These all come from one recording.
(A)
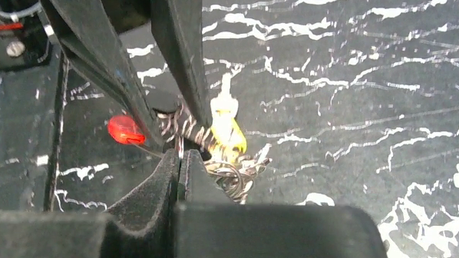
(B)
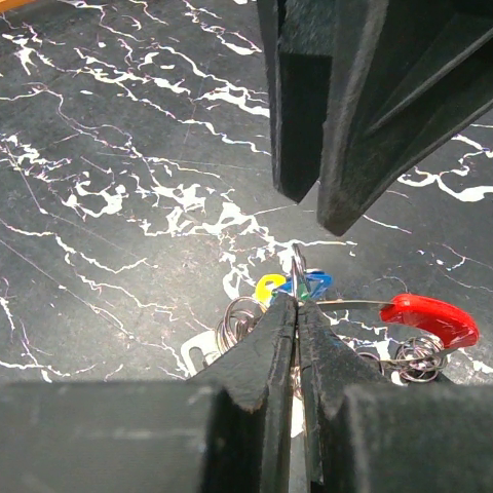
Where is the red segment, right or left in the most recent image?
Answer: Right
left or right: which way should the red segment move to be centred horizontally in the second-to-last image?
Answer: Right
